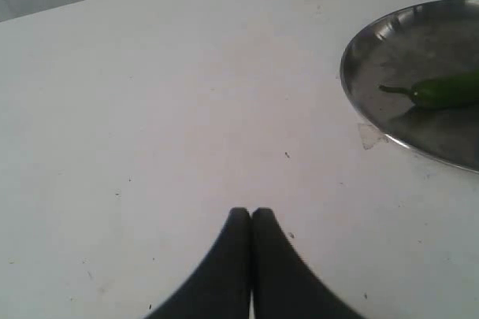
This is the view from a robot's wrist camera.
If I crop the image to keep only what lies right of the gripper, will the pepper located at [459, 87] still be in the crop?
=> yes
If the pepper located at [459, 87] were slid straight up to the top edge of the photo, would it still be in the left half?
=> no
Is the plate located at [436, 135] neither right of the centre nor in the exact middle of the photo?
=> no
